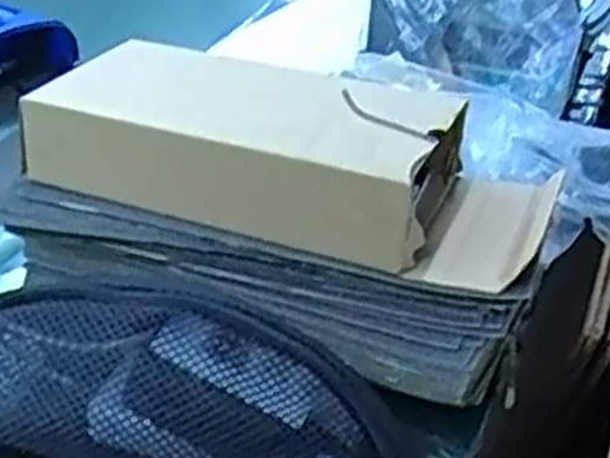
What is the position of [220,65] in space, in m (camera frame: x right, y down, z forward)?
(-0.055, -0.105, 0.603)

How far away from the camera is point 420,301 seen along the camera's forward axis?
49.2 cm

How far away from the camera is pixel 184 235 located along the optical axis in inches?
20.35

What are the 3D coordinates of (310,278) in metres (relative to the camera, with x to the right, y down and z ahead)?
(0.003, 0.027, 0.509)

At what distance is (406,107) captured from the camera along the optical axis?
1.780 feet

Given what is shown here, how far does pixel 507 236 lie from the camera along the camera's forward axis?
547 mm

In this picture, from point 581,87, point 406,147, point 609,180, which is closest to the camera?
point 406,147

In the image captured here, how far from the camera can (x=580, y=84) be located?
0.930 meters

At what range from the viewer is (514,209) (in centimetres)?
55.4

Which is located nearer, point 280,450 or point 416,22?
point 280,450

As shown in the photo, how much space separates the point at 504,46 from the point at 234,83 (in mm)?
329

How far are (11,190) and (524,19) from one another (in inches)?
19.08

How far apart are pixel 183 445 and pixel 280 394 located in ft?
0.177

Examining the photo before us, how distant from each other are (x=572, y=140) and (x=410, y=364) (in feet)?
0.867

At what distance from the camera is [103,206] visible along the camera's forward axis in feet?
1.726

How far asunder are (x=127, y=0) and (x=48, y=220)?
3.396 feet

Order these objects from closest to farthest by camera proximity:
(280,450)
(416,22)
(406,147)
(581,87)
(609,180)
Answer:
(280,450)
(406,147)
(609,180)
(416,22)
(581,87)

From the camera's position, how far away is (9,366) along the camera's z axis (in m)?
0.451

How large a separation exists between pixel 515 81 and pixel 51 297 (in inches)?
20.34

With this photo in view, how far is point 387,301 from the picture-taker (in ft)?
1.628

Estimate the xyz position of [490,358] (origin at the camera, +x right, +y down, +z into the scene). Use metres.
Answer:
(0.098, 0.069, 0.499)

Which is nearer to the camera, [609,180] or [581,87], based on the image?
[609,180]

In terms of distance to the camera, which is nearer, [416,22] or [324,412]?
[324,412]
